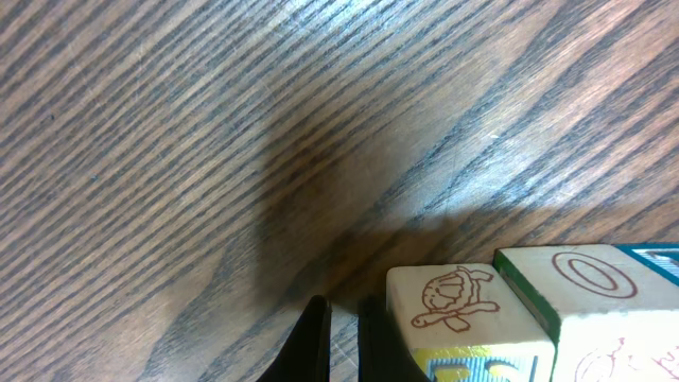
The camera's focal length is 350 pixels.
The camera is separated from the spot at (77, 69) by 0.081 meters.
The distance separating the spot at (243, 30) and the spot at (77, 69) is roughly 0.041 meters.
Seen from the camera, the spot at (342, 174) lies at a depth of 0.089 meters.
